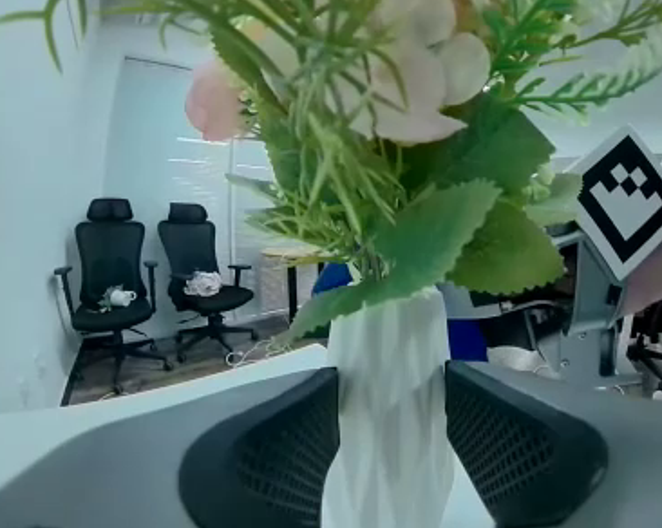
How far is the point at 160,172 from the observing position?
6.887ft

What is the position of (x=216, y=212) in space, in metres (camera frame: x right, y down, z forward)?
(-1.065, -0.456, 2.464)

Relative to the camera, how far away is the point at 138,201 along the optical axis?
2.028 metres

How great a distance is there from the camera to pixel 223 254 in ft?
8.444

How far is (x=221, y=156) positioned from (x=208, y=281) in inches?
44.67

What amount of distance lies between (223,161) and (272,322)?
1.603 meters

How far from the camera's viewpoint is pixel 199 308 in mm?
1927

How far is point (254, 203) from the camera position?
2.677m

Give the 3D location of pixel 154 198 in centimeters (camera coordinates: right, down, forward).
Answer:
(-147.6, -51.0, 210.6)

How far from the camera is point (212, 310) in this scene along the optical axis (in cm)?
194.3

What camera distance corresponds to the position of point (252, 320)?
280.4 centimetres

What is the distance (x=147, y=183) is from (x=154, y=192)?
9.4 cm

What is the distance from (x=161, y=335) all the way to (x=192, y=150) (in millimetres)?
1581

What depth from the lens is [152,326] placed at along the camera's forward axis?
215.7cm

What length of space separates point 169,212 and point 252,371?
2167mm

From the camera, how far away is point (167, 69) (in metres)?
1.908

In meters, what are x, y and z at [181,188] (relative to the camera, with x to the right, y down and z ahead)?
(-1.306, -0.617, 2.237)
